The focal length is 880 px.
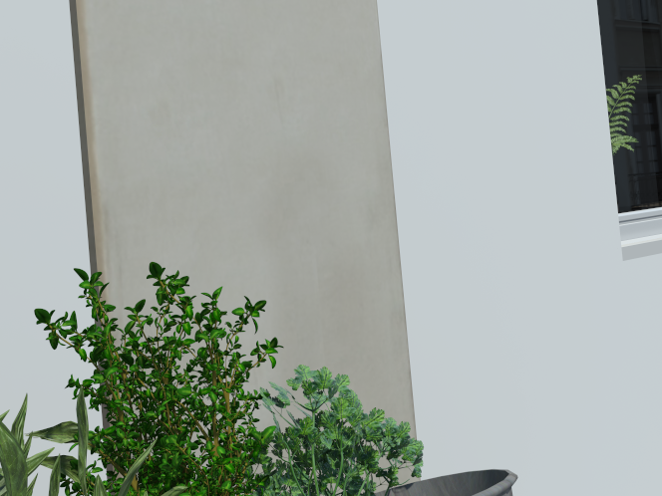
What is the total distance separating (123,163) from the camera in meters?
1.50

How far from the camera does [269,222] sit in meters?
1.67

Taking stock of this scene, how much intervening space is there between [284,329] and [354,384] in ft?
0.66

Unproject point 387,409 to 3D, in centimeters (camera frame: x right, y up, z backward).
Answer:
(12, -33, -183)

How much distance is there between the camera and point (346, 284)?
1.77 meters

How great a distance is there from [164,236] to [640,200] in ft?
5.57

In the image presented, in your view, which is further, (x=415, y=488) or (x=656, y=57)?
(x=656, y=57)

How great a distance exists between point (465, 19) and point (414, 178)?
43 cm

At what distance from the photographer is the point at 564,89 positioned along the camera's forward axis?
2285 millimetres

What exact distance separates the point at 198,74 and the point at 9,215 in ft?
1.32

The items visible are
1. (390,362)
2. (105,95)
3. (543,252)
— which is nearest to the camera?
(105,95)

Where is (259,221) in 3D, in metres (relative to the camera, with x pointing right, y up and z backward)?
(-0.13, 0.05, -1.65)

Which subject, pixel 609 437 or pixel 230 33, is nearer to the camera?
pixel 230 33

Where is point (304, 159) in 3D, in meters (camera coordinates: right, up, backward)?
(-0.05, 0.17, -1.71)

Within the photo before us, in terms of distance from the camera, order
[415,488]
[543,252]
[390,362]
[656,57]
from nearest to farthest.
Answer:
[415,488] < [390,362] < [543,252] < [656,57]

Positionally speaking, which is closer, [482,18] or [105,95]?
[105,95]

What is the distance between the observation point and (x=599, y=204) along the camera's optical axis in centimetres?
236

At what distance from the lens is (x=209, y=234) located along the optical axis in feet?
5.24

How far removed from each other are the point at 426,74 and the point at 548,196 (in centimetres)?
50

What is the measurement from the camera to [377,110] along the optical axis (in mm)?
1812

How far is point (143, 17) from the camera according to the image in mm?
1517

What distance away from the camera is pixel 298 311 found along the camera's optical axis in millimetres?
1705

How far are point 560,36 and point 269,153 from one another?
1.03 m
